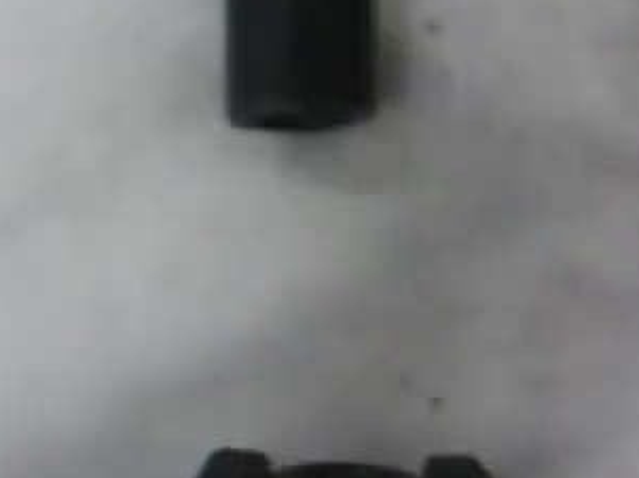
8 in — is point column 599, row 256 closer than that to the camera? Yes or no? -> yes
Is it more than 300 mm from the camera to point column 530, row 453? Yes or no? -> no
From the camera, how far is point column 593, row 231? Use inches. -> about 5.3 in
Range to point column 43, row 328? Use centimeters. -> about 13.3 cm
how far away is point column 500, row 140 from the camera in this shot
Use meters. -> about 0.135 m
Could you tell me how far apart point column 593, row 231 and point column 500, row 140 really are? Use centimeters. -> about 1.7 cm
